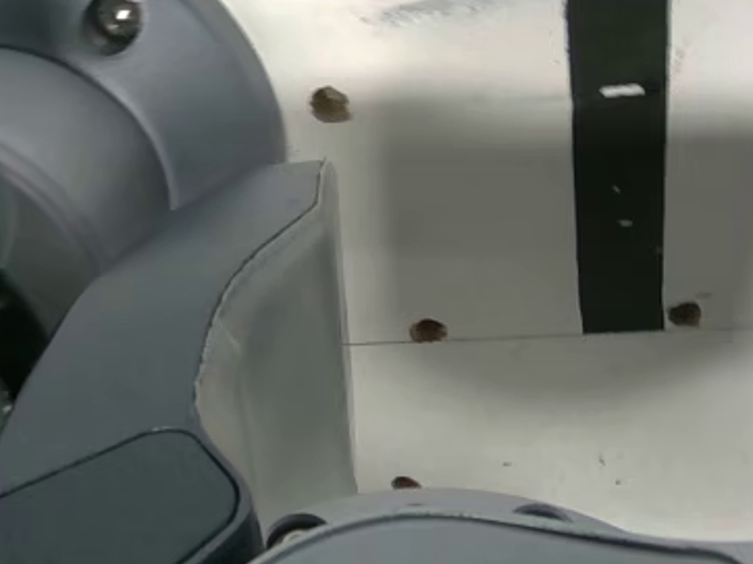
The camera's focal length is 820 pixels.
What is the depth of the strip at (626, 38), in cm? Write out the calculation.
Physical size ~ 2.0 cm
Edge pixels: (568, 38), (668, 38)
Size in the image = 668 - 568 = 100 px
Depth = focal length * physical size / size in the image = 820 * 2.0 / 100 = 16.4 cm
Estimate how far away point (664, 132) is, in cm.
17.5
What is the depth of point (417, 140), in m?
0.185
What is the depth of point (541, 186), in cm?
18.7
